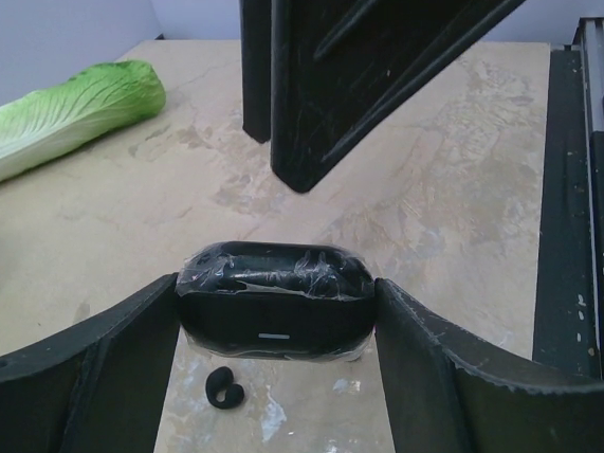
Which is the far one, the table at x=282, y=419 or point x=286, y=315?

Given the table at x=282, y=419 and point x=286, y=315, the farther one from the lens is the table at x=282, y=419.

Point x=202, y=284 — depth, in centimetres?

In this image, the depth of point x=202, y=284 is roughly 12.9 cm.

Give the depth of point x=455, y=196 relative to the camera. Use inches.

Seen from the camera, point x=455, y=196 lies at a depth of 14.4 in.

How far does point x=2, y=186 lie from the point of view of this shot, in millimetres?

Point x=2, y=186 is at a depth of 500 mm.

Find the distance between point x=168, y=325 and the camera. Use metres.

The camera sees point x=168, y=325 at a depth of 0.134 m.

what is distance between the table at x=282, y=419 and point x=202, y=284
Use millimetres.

The Euclidean distance from the table at x=282, y=419 to point x=202, y=284 measures 162 mm.

